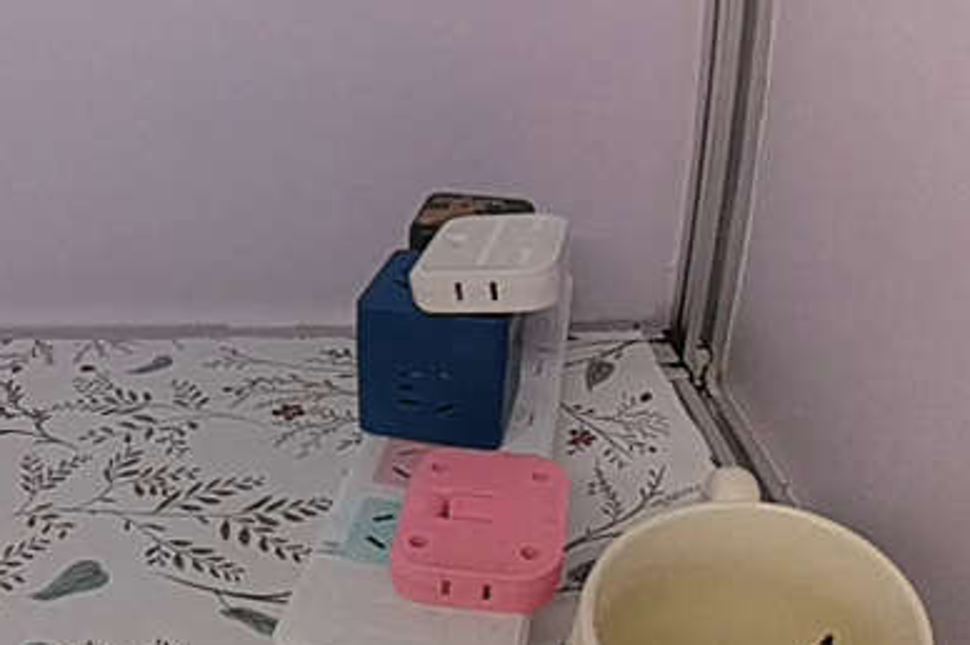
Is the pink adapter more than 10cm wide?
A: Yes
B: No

B

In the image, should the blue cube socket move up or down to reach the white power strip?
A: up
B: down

B

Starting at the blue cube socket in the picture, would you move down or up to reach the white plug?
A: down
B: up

B

